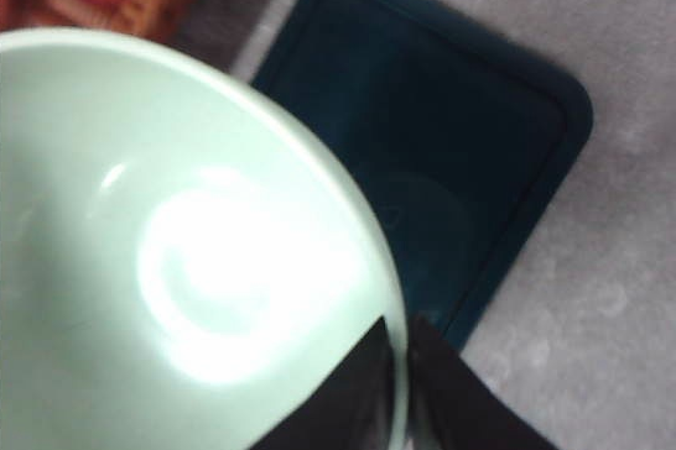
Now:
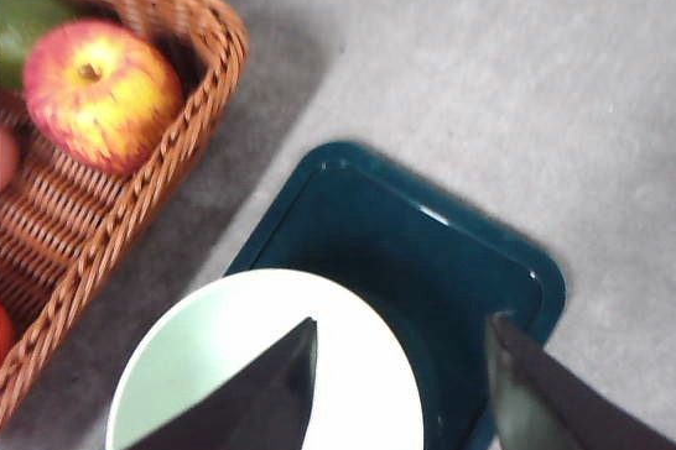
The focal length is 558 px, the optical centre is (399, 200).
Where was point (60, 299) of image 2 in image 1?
hidden
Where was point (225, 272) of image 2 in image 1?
hidden
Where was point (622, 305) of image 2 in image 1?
[654, 131]
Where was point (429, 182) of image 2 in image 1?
[445, 6]
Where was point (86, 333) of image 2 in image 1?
hidden
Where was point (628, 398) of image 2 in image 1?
[655, 226]
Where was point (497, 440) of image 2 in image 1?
[515, 270]
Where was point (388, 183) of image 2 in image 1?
[400, 9]
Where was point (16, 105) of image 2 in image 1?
out of view
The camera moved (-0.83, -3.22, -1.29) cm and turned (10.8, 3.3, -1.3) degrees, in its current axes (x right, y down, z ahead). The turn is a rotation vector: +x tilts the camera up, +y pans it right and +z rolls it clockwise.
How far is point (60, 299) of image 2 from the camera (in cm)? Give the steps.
Same point in image 1: hidden, so can't triangulate
Depth ≈ 24.2 cm
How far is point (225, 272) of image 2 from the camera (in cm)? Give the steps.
Same point in image 1: hidden, so can't triangulate
Depth ≈ 30.4 cm
